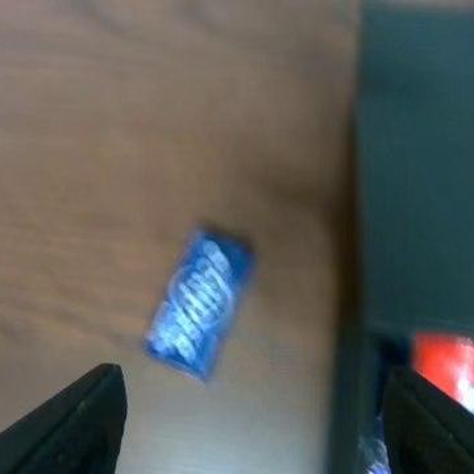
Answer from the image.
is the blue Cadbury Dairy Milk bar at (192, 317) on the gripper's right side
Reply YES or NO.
NO
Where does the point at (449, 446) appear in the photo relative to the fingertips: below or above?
below
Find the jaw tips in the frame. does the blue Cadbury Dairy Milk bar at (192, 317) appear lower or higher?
higher
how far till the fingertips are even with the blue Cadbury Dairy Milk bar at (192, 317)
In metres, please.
0.13 m
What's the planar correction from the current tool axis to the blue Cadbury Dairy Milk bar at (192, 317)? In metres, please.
left: 0.03 m; down: 0.07 m
